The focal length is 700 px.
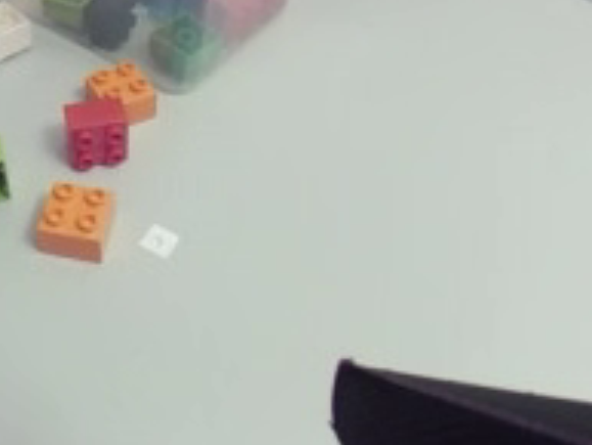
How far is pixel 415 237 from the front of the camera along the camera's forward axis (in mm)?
379

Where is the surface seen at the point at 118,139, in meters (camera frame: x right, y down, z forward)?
(-0.092, -0.043, 0.354)

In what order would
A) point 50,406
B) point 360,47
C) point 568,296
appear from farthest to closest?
point 360,47 → point 568,296 → point 50,406

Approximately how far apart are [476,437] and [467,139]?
383mm

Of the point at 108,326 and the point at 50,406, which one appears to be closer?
the point at 50,406

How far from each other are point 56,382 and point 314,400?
115mm

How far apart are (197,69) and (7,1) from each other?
0.152 m

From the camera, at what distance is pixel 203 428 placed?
0.290 m

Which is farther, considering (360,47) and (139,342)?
(360,47)

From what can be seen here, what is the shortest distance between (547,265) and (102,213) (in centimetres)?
24.9

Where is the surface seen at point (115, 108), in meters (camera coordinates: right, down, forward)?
(-0.093, -0.059, 0.352)

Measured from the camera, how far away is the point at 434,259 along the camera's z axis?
0.373m

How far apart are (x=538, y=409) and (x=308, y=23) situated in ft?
1.450

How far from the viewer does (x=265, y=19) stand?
45.2cm

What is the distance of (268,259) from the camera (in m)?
0.352

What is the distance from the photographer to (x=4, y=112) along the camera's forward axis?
0.378m

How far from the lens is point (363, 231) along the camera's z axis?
37.5cm

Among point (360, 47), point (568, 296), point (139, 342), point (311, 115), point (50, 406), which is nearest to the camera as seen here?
point (50, 406)

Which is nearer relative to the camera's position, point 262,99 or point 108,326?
point 108,326

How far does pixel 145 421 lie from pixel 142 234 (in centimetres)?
10.0

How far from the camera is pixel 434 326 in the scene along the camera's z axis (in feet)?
1.138

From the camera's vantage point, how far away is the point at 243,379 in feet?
1.013

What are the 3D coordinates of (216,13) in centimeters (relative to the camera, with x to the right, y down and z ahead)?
(-4.1, -11.5, 37.4)
